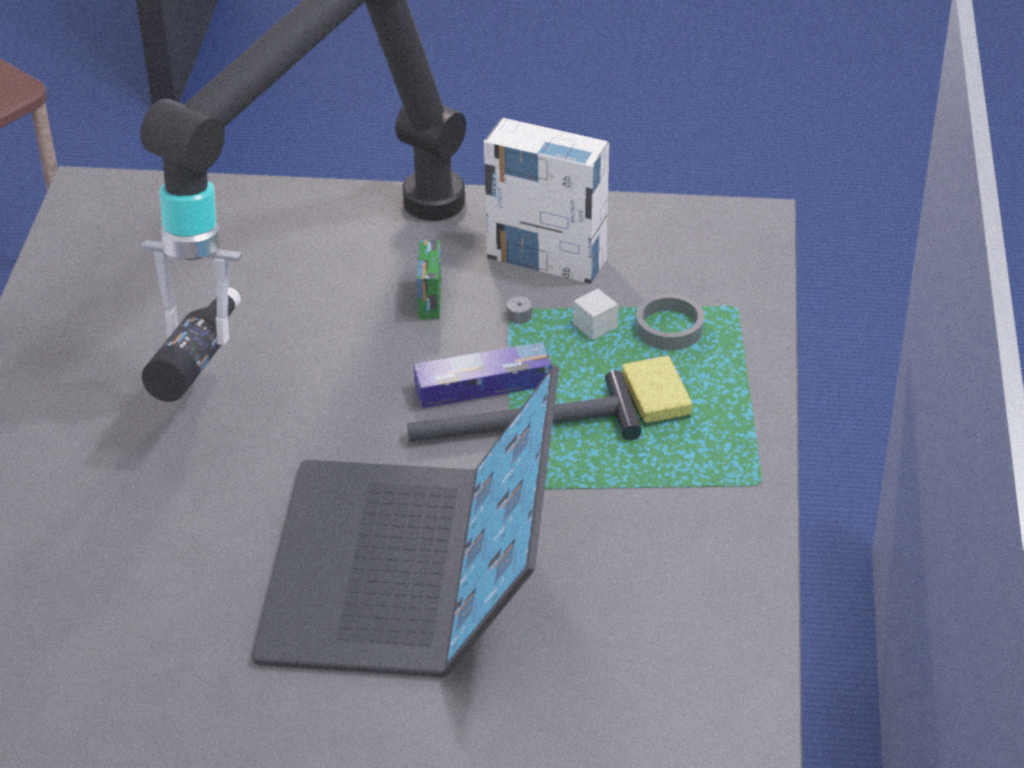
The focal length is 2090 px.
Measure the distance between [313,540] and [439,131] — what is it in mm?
692

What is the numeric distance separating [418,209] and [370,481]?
1.845 ft

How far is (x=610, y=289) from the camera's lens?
115.52 inches

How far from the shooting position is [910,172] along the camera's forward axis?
14.430ft

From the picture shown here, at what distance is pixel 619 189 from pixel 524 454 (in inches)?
77.63

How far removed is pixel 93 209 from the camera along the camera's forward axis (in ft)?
10.143

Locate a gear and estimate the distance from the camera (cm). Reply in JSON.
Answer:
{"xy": [519, 310], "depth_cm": 286.6}

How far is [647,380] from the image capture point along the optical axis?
9.006 feet

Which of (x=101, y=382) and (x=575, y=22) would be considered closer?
(x=101, y=382)

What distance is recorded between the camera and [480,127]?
4544 millimetres

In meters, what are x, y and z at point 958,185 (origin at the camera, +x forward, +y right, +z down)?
(2.683, 0.573, -0.255)

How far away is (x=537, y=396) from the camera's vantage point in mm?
2524

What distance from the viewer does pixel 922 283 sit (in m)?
3.030

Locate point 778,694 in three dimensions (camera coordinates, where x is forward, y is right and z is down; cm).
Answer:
(238.0, 30.4, 35.4)

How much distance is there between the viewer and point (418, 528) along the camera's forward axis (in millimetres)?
2569

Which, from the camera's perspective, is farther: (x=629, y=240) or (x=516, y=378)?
(x=629, y=240)

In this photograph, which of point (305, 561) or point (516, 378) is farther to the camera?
point (516, 378)

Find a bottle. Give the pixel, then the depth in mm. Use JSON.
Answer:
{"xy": [185, 352], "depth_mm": 2631}

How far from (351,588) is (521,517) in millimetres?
255
